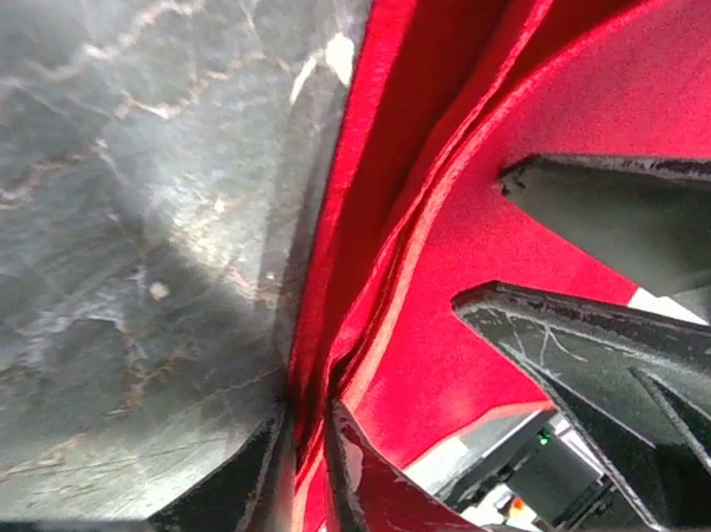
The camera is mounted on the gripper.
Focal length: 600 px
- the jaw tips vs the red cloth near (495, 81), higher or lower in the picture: lower
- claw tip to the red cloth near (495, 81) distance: 3.3 inches
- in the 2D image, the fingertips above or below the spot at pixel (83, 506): above
